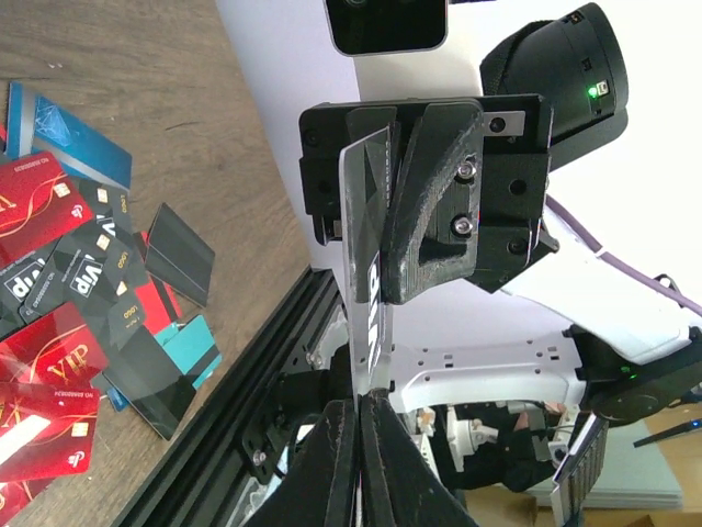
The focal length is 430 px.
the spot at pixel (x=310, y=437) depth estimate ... 7.4 cm
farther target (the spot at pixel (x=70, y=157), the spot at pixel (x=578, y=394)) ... the spot at pixel (x=578, y=394)
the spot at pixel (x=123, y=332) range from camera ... 33.5 cm
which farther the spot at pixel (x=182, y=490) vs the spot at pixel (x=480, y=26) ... the spot at pixel (x=480, y=26)
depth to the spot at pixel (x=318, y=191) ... 19.7 cm
